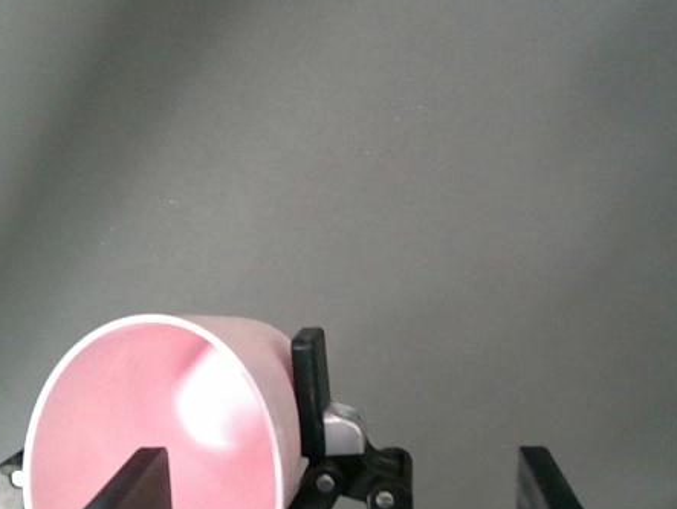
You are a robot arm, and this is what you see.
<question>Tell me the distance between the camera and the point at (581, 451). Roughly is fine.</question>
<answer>around 0.60 metres</answer>
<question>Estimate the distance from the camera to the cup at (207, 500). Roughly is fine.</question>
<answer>around 0.21 metres</answer>
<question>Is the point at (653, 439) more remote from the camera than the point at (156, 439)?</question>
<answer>yes</answer>
